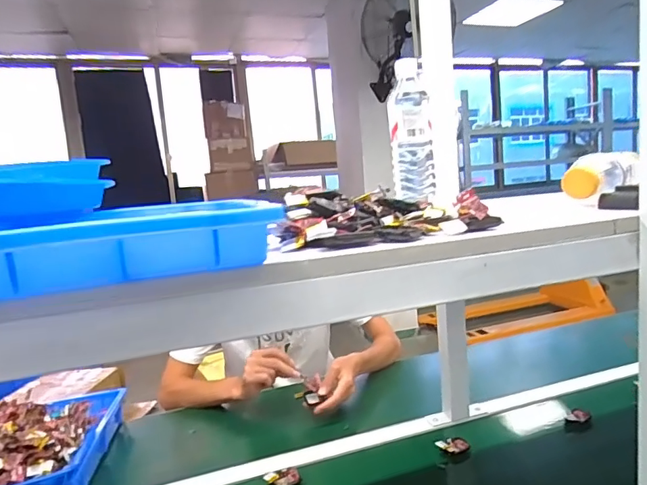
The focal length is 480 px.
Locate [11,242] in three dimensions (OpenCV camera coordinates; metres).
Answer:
(-0.184, 0.000, 0.299)

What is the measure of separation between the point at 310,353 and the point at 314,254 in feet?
2.752

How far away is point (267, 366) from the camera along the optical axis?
3.130 feet

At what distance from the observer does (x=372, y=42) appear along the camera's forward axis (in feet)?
7.686

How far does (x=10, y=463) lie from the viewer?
69.1cm

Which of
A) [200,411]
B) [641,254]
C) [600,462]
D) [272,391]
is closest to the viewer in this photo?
[641,254]

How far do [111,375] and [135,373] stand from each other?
0.190 metres

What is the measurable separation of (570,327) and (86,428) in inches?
40.80

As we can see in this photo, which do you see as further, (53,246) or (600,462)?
(600,462)

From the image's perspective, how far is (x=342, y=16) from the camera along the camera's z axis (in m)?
2.624

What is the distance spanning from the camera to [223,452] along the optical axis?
99.6 cm

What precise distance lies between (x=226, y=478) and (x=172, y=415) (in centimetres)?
31.1

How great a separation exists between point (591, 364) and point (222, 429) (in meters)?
0.838

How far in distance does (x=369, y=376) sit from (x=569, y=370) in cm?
49.3

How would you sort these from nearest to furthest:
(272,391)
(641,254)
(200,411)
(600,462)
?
(641,254) < (600,462) < (200,411) < (272,391)

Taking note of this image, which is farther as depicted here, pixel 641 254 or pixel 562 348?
pixel 562 348

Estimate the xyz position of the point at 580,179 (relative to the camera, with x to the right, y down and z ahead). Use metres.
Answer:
(0.299, -0.073, 0.538)

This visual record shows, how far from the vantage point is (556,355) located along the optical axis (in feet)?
3.833

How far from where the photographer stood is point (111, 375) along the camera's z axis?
7.864 ft

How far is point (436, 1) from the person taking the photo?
2.659ft

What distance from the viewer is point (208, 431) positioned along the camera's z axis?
102.6 cm

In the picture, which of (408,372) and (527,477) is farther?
(408,372)

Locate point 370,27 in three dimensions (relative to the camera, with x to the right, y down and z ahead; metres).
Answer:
(0.232, -1.044, 2.319)
